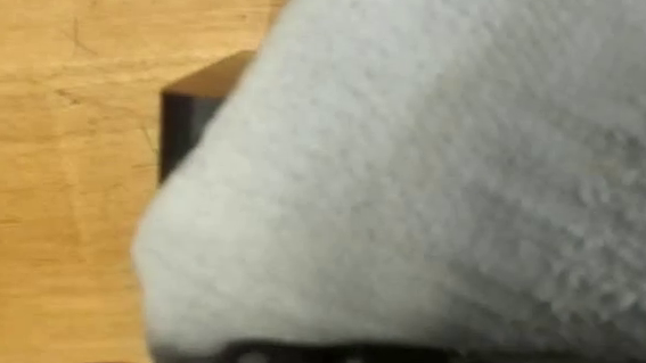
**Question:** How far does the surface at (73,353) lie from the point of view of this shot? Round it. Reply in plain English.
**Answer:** Roughly 13 inches.

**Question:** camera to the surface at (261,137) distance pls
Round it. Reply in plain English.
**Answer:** About 5 inches.

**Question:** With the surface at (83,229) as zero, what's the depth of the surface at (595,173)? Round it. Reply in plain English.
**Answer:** Something like -8 inches.

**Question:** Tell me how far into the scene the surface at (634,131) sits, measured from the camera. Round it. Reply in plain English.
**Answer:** The camera is 5 inches from the surface at (634,131).

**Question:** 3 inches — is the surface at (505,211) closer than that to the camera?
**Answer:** no

